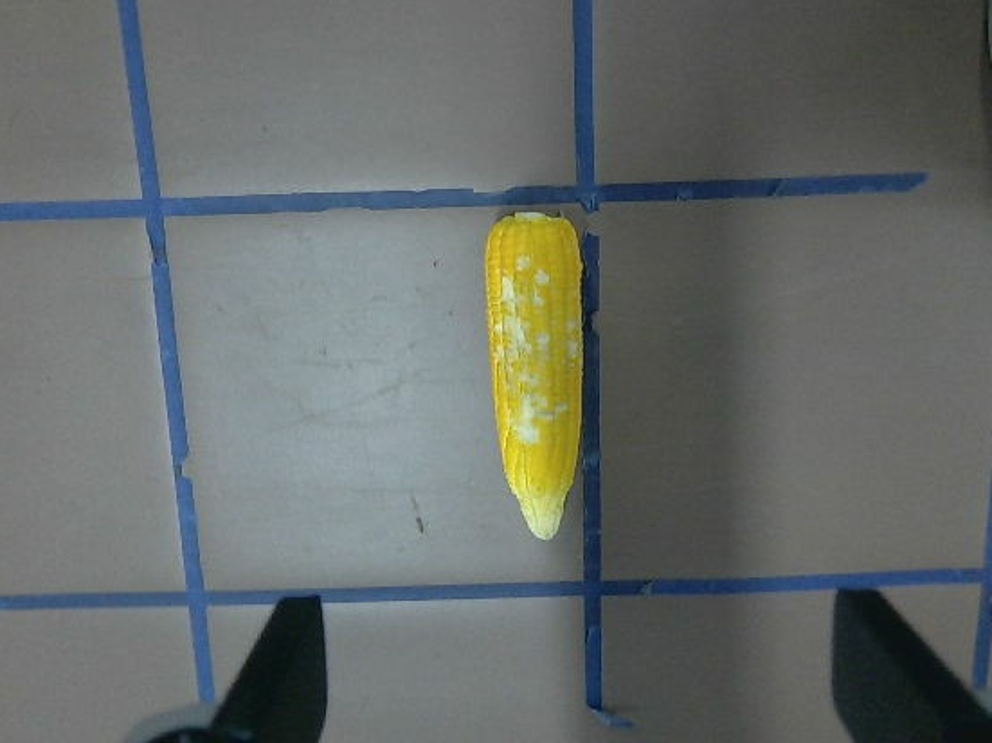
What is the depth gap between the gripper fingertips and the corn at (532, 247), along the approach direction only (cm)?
25.9 centimetres.
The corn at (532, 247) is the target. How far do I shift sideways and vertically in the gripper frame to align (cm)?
0.2 centimetres left, then 6.2 centimetres up.
